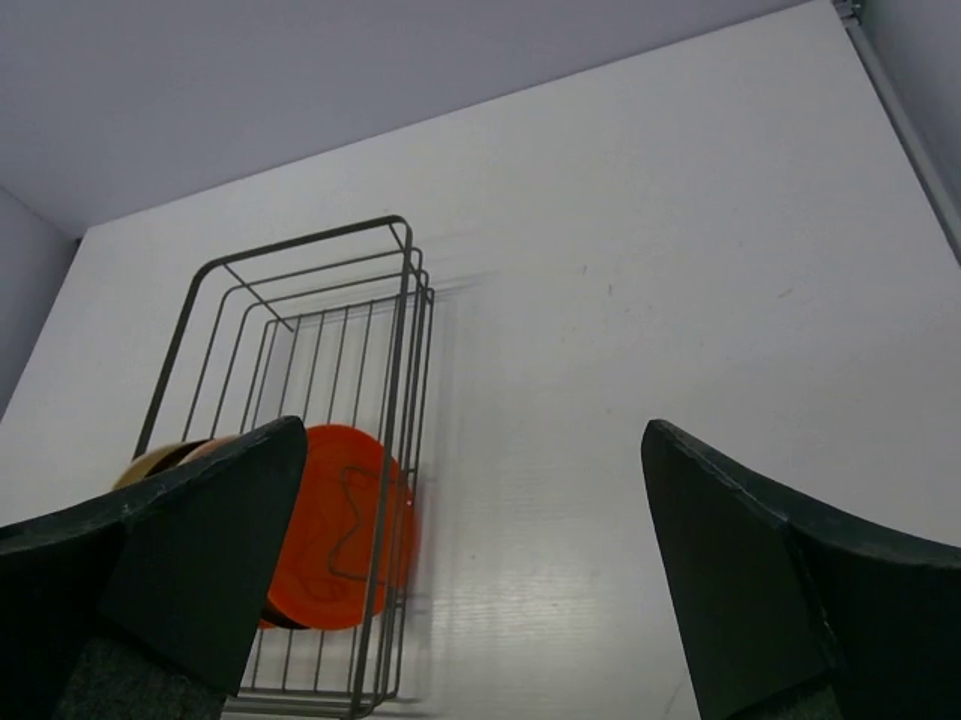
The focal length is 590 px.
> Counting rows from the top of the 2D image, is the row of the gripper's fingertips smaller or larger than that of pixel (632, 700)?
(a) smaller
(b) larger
a
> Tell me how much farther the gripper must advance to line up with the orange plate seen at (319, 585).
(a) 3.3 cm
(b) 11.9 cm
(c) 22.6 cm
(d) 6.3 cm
d
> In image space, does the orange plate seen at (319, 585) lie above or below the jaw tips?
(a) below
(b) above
a
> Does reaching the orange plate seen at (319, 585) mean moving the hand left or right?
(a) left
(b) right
a
